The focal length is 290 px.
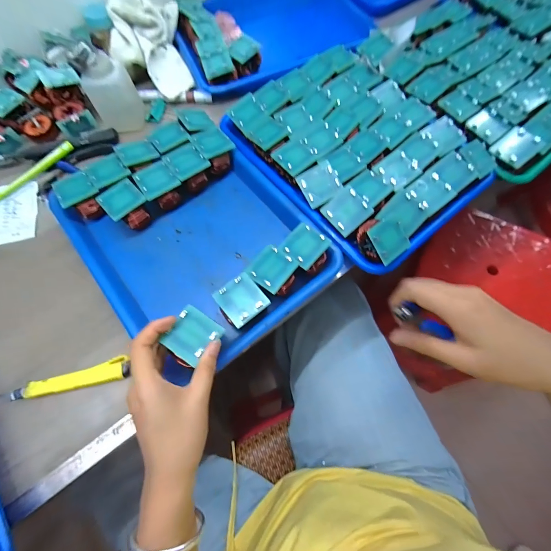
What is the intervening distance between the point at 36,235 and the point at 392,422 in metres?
0.558

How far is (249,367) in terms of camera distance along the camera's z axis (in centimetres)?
105.7

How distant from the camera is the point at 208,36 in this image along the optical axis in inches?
19.14

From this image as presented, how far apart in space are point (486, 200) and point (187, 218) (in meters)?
1.632

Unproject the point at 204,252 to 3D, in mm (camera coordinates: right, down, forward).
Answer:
(-95, -30, 380)

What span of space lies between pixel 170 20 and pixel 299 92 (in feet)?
0.959

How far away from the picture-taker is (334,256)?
1.135ft

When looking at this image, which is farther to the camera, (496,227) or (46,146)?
(496,227)

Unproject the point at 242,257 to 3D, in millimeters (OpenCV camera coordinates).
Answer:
(-43, -23, 374)

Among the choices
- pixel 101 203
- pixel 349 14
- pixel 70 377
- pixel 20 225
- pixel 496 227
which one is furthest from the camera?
pixel 496 227

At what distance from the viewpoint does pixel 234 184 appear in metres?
0.418

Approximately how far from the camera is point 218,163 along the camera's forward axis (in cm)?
40.2

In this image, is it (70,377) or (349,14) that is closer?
(70,377)

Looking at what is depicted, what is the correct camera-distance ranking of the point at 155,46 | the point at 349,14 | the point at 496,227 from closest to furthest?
the point at 155,46, the point at 349,14, the point at 496,227

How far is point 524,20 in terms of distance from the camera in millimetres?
493

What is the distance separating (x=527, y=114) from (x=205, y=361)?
21.85 inches

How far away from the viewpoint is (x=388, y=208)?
342 mm

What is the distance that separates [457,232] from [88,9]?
86.5 centimetres

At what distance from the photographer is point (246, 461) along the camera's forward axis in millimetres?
488

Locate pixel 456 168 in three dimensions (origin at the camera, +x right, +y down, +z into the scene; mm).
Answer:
(230, -137, 364)

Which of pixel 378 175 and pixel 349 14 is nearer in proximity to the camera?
pixel 378 175

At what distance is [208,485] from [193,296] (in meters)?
0.335

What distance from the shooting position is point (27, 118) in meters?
0.451
